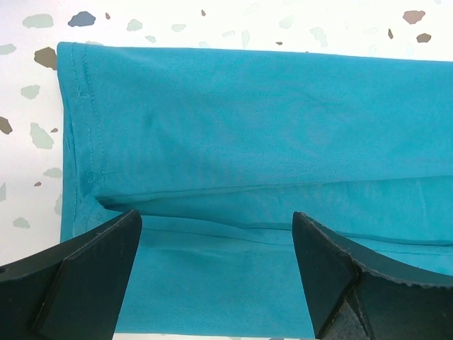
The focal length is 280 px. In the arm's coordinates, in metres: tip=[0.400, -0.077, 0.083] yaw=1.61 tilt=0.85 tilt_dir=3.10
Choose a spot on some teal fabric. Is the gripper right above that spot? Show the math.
Teal fabric: at (217, 142)
Going straight down, the gripper lands at: (211, 203)
Error right in the picture ≈ 0.005 m
Error up in the picture ≈ 0.048 m
Picture right, in the arm's axes = (cos(yaw), sin(yaw)) = (cos(1.61), sin(1.61)) = (-0.039, 0.999)
Picture up, in the arm's axes = (-sin(yaw), cos(yaw)) = (-0.999, -0.039)
Move = error right · picture right + error up · picture up = 0.005 · (-0.039, 0.999) + 0.048 · (-0.999, -0.039) = (-0.048, 0.003) m
Goal = tip + move = (0.400, -0.077) + (-0.048, 0.003) = (0.352, -0.074) m
Distance to move = √((-0.048)² + 0.003²) = 0.048 m
Lined up (within 0.02 m)? 0.048 ≥ 0.02, so no
